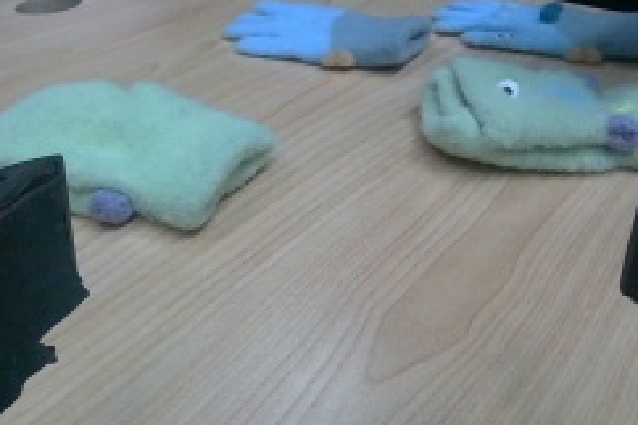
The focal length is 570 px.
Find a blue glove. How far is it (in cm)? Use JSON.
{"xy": [328, 35], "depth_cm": 34.7}
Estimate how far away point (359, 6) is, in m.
0.432
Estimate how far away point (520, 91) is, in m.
0.252
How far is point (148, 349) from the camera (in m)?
0.163
